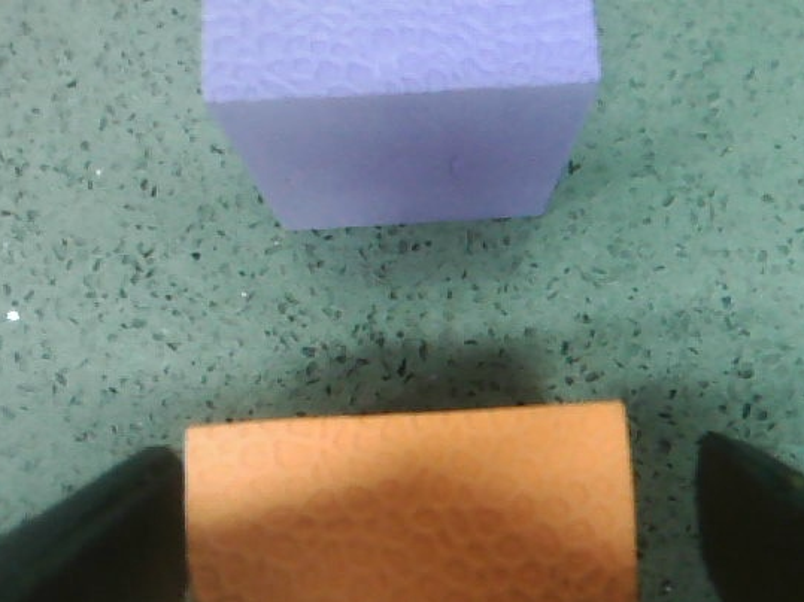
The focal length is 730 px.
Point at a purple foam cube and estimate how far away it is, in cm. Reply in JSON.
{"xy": [403, 106], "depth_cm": 11.2}
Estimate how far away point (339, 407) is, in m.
0.16
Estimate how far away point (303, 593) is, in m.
0.09
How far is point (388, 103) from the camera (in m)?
0.11
